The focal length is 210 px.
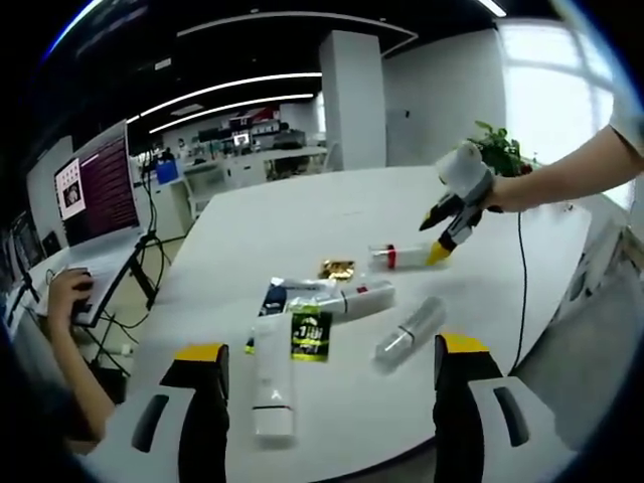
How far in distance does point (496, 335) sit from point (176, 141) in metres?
6.822

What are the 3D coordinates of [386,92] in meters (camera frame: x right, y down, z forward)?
(1.106, -2.735, 3.108)

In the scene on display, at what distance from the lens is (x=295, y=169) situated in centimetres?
332.0

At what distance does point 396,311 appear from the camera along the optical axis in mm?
307

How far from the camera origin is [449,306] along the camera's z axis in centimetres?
29.7

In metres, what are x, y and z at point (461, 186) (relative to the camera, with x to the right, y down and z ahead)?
(0.190, -0.077, 0.250)

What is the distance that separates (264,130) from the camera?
173.77 inches

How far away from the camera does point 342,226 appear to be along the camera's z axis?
1.871ft

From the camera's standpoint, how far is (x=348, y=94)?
7.803 ft

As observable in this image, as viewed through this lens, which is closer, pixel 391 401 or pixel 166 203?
pixel 391 401

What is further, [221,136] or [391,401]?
[221,136]

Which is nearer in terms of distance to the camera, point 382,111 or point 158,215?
point 158,215

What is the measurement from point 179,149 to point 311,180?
18.776 ft

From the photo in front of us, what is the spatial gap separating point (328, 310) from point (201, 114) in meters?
6.429

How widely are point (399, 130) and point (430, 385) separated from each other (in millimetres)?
3812

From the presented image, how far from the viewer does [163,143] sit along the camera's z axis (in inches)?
169.08

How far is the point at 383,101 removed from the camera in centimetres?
254.4

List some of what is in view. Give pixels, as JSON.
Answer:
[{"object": "thin black cable", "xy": [524, 292]}]
